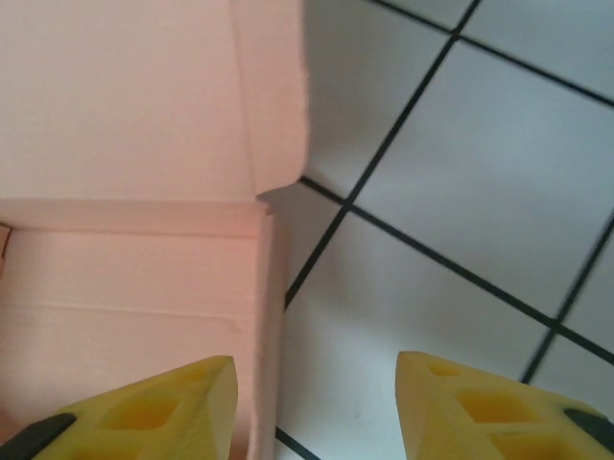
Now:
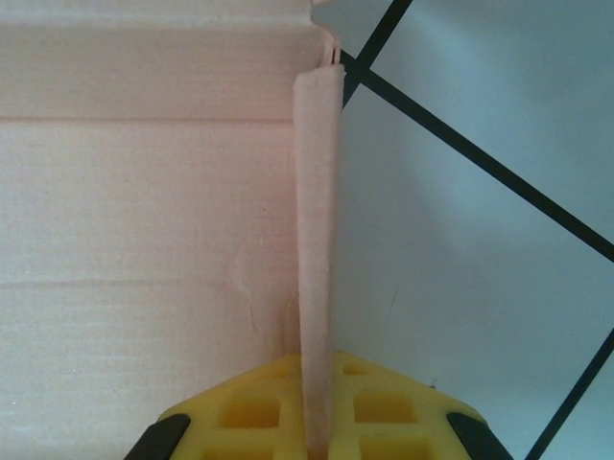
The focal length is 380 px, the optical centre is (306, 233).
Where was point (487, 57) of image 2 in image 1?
[421, 193]
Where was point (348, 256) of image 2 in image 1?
[345, 306]
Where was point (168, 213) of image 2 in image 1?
[247, 280]
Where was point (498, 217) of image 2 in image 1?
[437, 283]
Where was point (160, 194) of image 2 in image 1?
[243, 271]
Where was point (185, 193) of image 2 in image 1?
[256, 270]
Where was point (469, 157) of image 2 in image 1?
[415, 248]
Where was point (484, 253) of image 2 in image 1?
[430, 306]
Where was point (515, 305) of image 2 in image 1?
[456, 340]
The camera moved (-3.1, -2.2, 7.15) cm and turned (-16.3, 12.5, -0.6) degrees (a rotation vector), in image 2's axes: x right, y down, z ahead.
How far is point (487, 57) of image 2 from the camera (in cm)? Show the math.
In image 1: (421, 193)
Lens distortion: small
With the camera's turn undone = (421, 193) rotated by (16.3, -12.5, 0.6) degrees = (340, 82)
Shift in x = 340 − 487 = -147 px
Pixels from centre = 340 − 306 = 34 px
Depth = (focal length × move right − pixels from centre × move ahead) ÷ shift = (380 × (-3.1) − 34 × 7.15) ÷ (-147) = (-1178 − 243.1) ÷ (-147) = -1421.1 ÷ (-147) = 9.7 cm
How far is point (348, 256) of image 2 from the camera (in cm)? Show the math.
In image 1: (345, 306)
Lens distortion: small
With the camera's turn undone = (345, 306) rotated by (16.3, -12.5, 0.6) degrees = (261, 196)
Shift in x = 261 − 348 = -87 px
Pixels from centre = 261 − 306 = -45 px
Depth = (focal length × move right − pixels from centre × move ahead) ÷ shift = (380 × (-3.1) − (-45) × 7.15) ÷ (-87) = (-1178 − (-321.75)) ÷ (-87) = -856.25 ÷ (-87) = 9.8 cm
